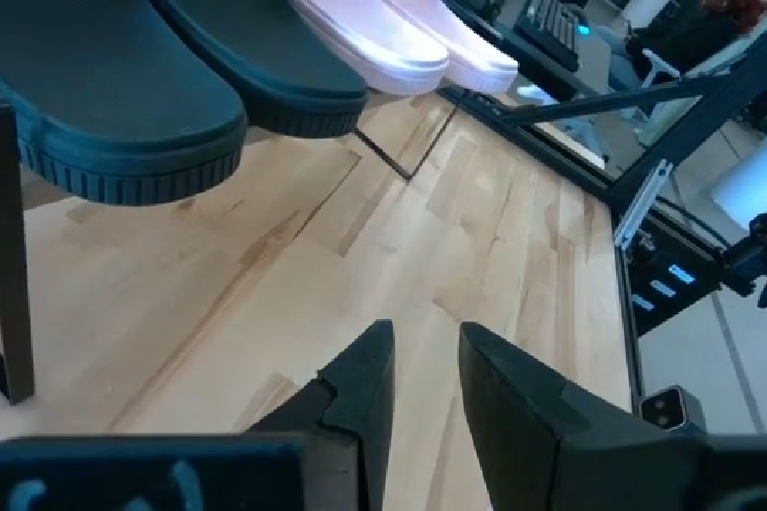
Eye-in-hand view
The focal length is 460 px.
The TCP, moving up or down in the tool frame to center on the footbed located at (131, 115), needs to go 5.0 cm up.
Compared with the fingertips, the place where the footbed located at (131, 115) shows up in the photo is higher.
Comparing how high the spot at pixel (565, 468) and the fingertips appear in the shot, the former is lower.
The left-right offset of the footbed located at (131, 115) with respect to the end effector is 8.5 cm to the left.
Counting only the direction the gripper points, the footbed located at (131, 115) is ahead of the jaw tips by 4.4 cm.
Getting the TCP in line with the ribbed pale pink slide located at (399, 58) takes 0.4 cm to the left and 7.3 cm up.
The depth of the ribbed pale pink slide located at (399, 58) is 24.2 cm.
